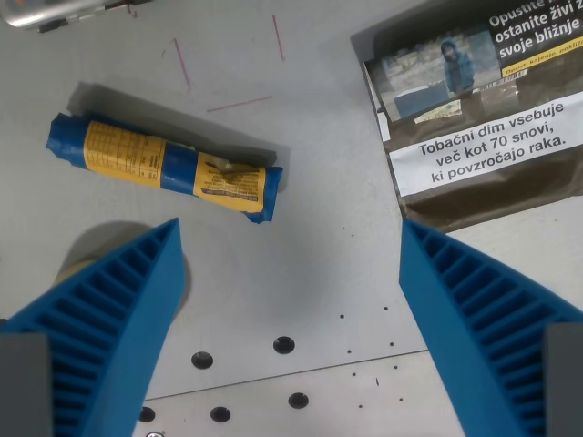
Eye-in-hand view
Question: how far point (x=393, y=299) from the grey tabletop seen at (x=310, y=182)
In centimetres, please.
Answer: Around 12.1 centimetres.

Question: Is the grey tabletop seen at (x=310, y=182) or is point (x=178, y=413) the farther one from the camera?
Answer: Point (x=178, y=413).

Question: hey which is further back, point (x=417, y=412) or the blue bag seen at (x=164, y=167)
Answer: Point (x=417, y=412).

